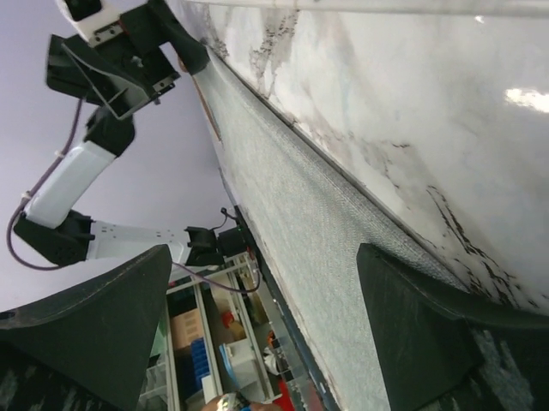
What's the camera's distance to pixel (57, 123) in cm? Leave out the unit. 80.0
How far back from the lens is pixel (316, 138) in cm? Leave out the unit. 16.4
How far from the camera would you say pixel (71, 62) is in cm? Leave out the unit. 43.8
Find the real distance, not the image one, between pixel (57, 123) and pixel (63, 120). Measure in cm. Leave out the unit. 1.8
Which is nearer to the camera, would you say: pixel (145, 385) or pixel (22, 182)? pixel (22, 182)
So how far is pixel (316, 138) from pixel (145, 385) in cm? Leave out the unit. 295.3
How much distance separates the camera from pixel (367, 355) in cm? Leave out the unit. 20.6
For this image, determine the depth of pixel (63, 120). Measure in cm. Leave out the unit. 80.0
